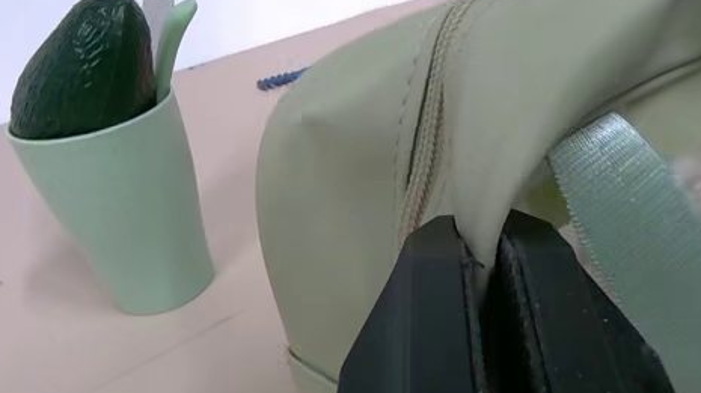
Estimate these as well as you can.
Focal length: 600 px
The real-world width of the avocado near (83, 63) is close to 2 inches.
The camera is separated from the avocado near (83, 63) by 10 inches.
